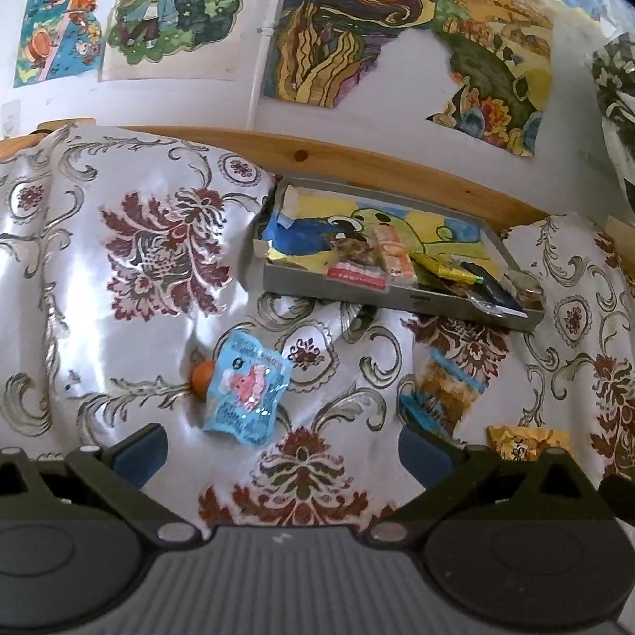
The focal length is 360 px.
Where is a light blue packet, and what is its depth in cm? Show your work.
Location: (249, 382)
Edge pixels: (212, 377), (279, 399)
Apparent size = √((279 - 212)² + (399 - 377)²) = 71 px
Physical size ≈ 6.0 cm
Depth = focal length × physical size / apparent size = 360 × 6.0 / 71 = 30.4 cm
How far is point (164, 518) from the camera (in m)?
0.064
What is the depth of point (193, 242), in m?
0.360
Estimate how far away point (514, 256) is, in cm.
45.6
